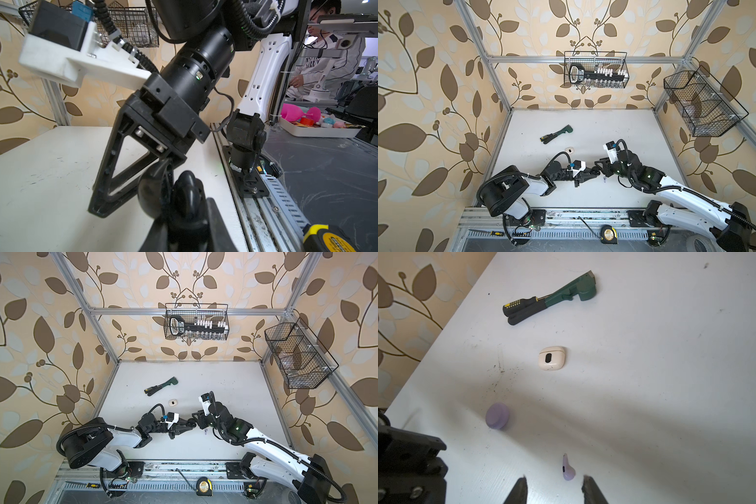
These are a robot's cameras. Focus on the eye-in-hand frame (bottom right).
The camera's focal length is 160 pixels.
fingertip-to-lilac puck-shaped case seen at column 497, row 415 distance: 24cm
